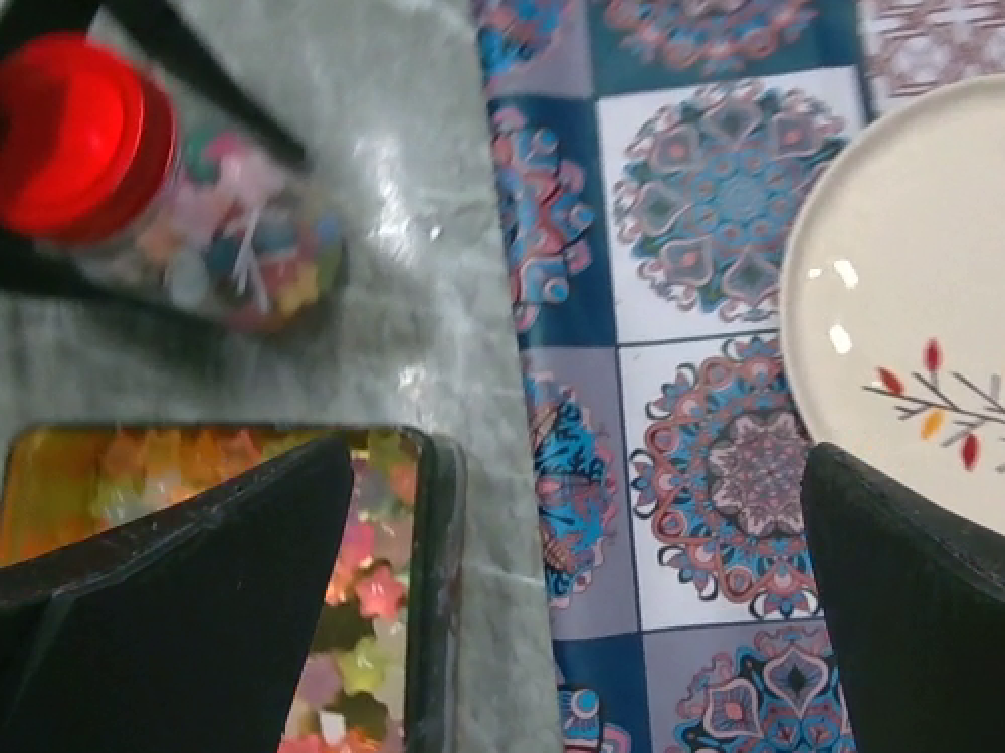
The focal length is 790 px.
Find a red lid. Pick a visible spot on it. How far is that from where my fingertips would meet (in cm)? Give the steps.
Where the fingertips would meet: pixel (570, 460), depth ~ 14.9 cm
Red lid: pixel (67, 129), depth ~ 23.5 cm
Ahead = object depth - fingertip depth = 23.5 - 14.9 = 8.6 cm
Right of the fingertips ~ -15.5 cm
Down from the fingertips ~ -8.9 cm
Straight-line distance = sqrt(ahead**2 + right**2 + down**2) = sqrt(8.6**2 + (-15.5)**2 + (-8.9)**2) = 19.8 cm
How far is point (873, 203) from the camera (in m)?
0.330
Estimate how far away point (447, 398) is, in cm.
34.5
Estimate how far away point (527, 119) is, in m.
0.351
